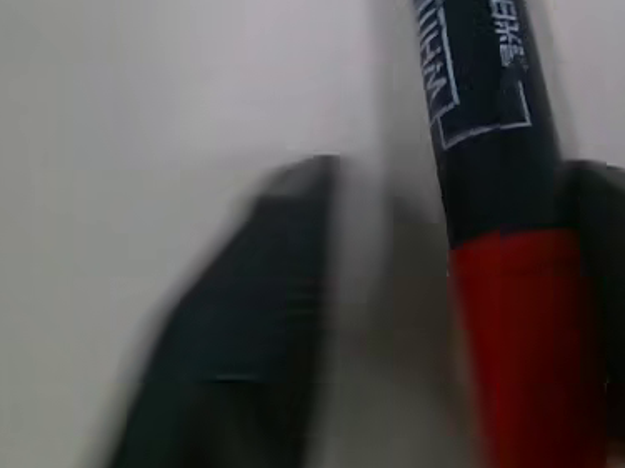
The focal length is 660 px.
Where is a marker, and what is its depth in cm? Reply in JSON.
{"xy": [524, 308], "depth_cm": 8.4}
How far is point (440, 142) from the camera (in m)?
0.098
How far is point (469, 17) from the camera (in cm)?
10.0
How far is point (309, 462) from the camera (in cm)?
7.7
